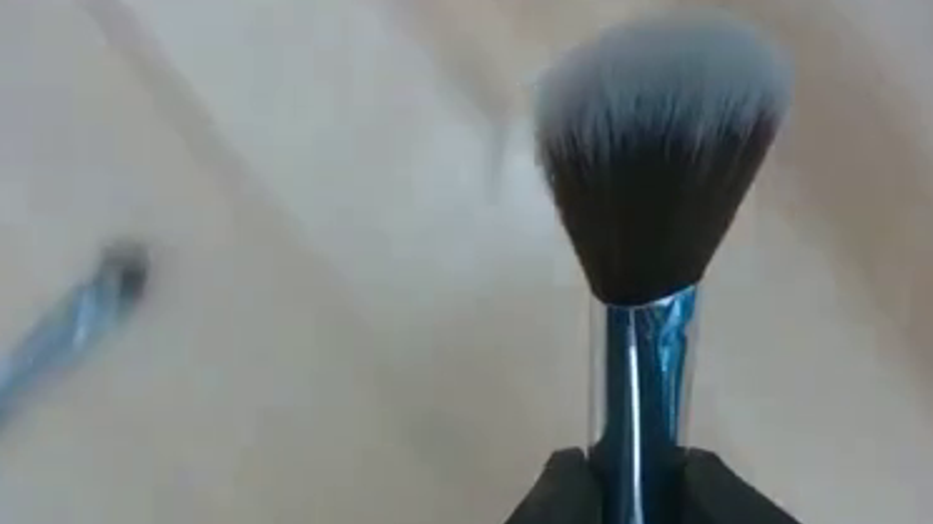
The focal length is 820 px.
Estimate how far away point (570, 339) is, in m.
0.17
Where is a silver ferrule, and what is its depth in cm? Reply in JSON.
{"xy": [640, 332], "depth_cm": 9.7}
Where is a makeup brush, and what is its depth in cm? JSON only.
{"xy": [673, 119], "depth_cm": 9.2}
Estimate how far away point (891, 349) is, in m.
0.18
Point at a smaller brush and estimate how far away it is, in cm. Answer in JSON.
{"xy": [99, 299], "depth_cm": 15.5}
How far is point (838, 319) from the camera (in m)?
0.18
